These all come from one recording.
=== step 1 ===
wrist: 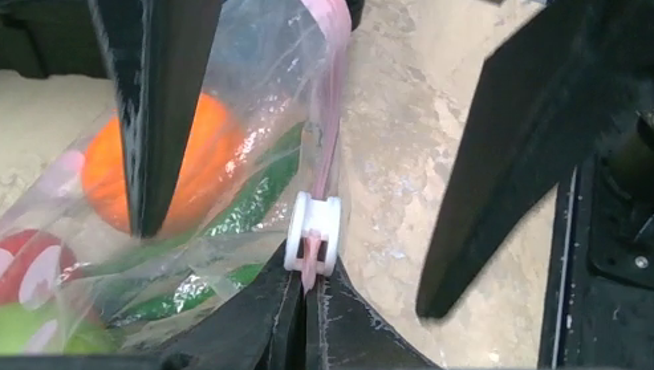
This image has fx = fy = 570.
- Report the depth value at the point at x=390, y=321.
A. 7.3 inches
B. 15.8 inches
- B.
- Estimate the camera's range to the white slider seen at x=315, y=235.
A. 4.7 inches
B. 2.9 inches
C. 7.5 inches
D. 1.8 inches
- A.
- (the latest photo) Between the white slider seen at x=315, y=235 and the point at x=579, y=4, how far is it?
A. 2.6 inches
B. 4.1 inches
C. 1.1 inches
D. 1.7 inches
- A.
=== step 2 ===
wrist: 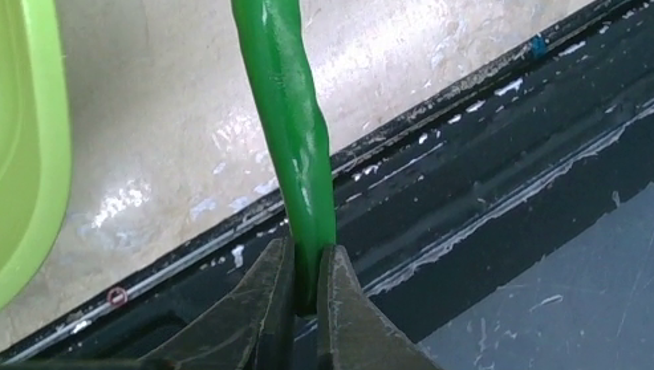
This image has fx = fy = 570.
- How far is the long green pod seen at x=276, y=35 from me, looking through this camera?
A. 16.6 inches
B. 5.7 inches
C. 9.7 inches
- B.
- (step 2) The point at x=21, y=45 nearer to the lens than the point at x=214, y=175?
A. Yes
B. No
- A.
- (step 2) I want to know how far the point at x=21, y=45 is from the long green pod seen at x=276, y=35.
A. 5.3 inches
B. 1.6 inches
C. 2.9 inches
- C.
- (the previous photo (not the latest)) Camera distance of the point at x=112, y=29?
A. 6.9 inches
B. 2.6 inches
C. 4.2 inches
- C.
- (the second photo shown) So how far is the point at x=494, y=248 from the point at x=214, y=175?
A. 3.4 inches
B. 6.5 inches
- B.
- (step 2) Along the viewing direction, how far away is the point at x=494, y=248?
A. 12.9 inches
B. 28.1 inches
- A.
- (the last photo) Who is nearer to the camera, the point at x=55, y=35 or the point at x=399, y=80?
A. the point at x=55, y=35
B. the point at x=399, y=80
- A.
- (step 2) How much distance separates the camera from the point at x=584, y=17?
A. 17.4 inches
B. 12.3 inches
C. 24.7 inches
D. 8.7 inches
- B.
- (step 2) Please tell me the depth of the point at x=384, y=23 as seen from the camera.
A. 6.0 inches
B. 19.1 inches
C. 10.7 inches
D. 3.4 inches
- C.
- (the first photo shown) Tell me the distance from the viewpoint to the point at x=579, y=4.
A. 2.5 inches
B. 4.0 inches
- B.
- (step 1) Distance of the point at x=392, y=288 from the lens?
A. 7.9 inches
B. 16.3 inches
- B.
